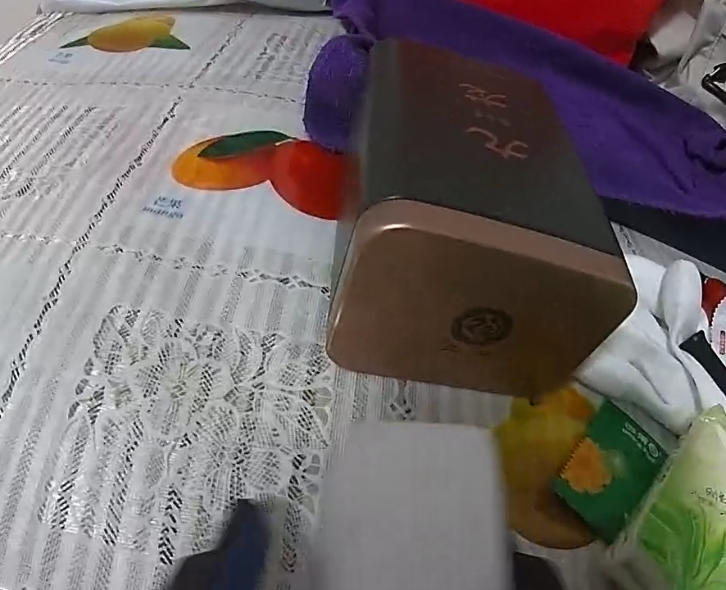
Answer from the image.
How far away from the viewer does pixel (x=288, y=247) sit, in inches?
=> 7.3
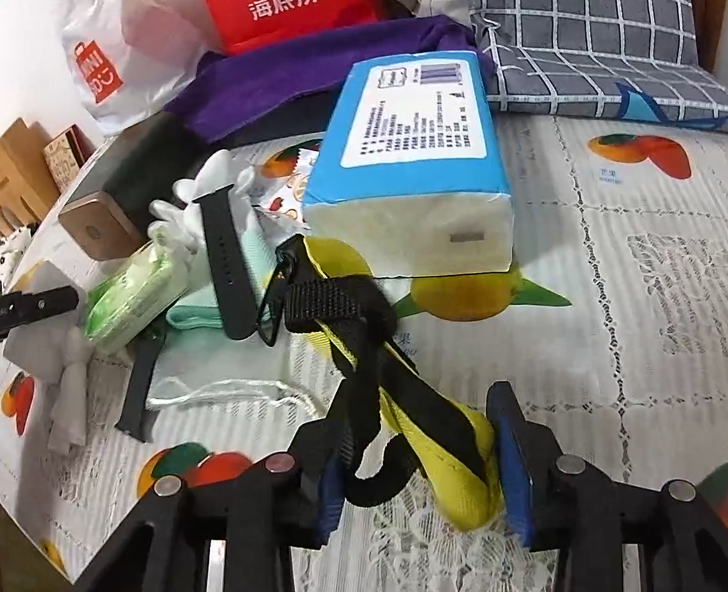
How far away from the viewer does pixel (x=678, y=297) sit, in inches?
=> 5.7
